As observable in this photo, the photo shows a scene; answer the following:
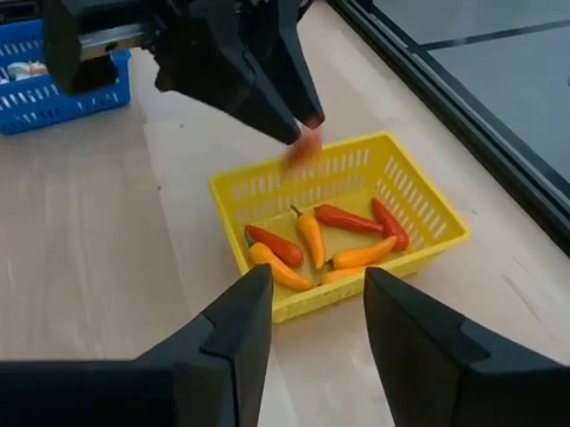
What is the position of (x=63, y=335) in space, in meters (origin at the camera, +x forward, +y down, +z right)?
(0.259, 0.083, -0.150)

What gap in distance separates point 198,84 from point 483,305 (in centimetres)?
24.8

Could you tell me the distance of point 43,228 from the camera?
31.0 cm

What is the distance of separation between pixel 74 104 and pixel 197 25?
0.266 m

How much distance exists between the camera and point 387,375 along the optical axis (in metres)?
0.089

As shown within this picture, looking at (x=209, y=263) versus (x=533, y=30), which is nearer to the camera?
(x=209, y=263)

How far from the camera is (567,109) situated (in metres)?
1.813

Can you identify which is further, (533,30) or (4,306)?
(533,30)

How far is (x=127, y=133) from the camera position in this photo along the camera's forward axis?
1.257 feet

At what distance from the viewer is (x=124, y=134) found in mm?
382

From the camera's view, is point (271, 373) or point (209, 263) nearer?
point (271, 373)

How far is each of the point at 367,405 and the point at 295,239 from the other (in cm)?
13.0

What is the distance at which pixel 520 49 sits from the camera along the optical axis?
2141 millimetres

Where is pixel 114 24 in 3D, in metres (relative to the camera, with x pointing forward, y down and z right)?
(0.156, -0.077, -0.069)

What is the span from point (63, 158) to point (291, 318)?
0.262 m

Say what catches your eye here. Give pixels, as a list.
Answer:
- blurred orange pepper [305, 145]

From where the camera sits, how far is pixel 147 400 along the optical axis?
36 mm

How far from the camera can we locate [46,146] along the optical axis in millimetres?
369
